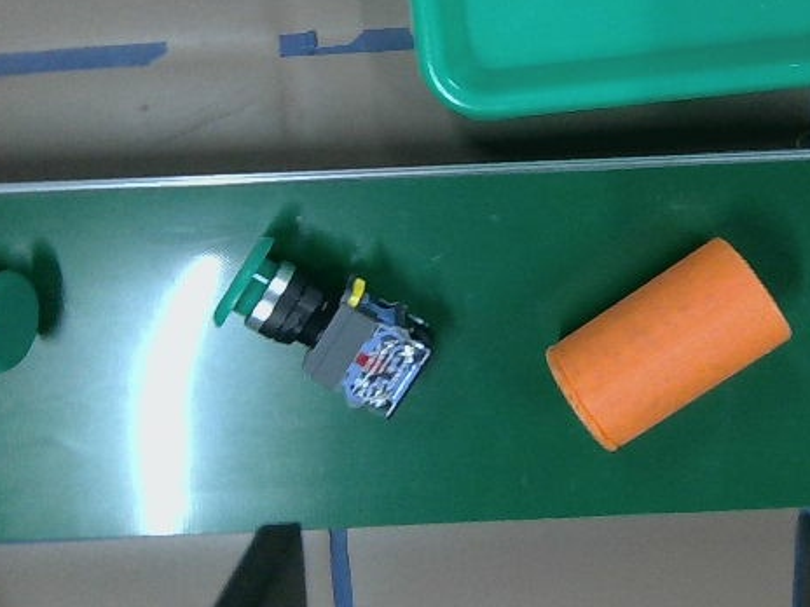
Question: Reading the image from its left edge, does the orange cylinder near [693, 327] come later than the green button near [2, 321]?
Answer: yes

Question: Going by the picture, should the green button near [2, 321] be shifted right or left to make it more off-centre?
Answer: left

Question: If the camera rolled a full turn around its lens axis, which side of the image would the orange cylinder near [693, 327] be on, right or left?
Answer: right

